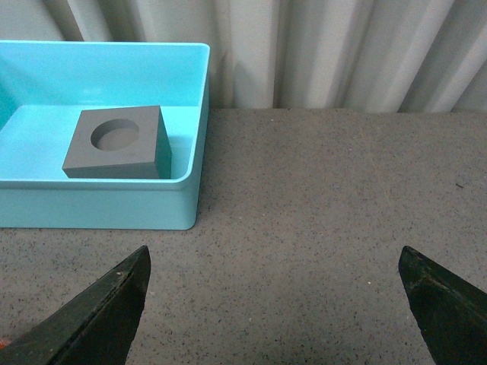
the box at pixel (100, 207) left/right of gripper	Left.
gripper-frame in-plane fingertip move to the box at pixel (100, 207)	0.150 m left, 0.097 m down.
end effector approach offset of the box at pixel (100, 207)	0.169 m.
